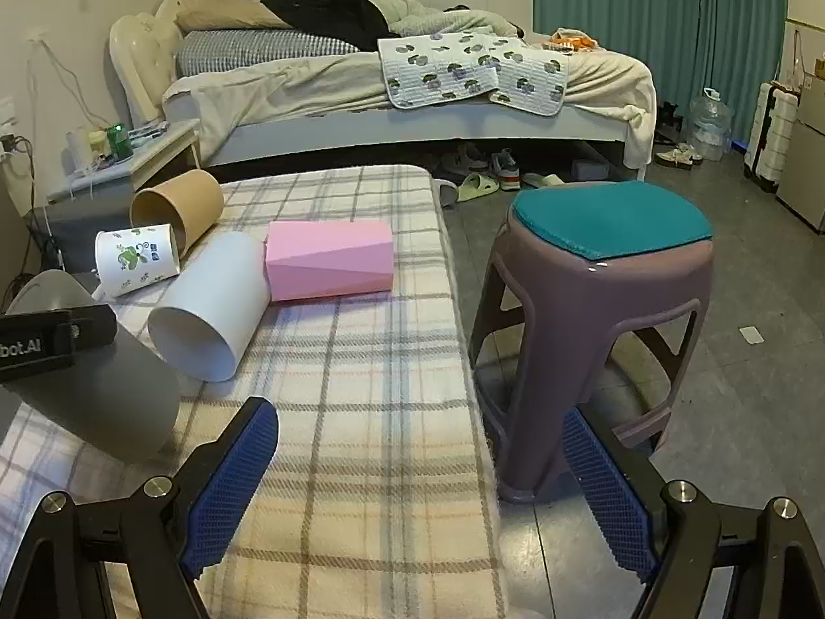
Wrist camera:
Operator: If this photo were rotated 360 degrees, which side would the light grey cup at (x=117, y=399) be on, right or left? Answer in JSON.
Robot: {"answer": "left"}
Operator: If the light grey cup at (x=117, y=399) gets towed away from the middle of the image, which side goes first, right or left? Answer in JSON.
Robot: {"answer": "left"}
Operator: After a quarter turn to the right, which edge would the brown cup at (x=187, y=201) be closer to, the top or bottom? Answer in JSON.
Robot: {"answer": "top"}
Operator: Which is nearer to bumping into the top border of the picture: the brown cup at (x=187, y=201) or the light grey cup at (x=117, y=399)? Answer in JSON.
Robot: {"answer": "the brown cup"}
